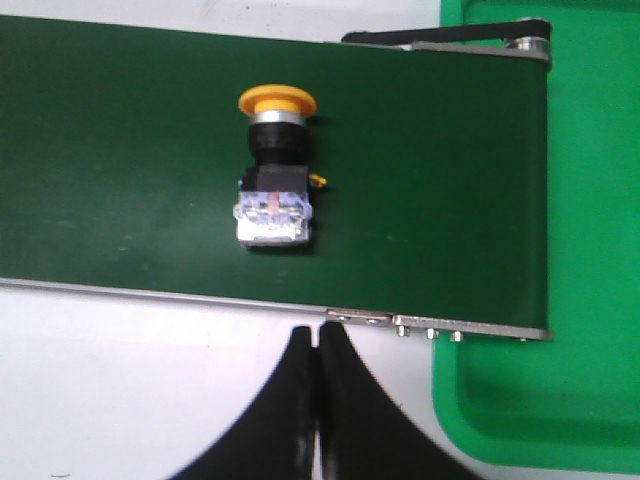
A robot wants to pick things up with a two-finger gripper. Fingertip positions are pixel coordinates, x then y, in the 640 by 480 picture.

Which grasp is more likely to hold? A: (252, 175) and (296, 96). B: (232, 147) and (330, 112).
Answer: B

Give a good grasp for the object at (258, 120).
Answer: [[206, 136], [352, 191]]

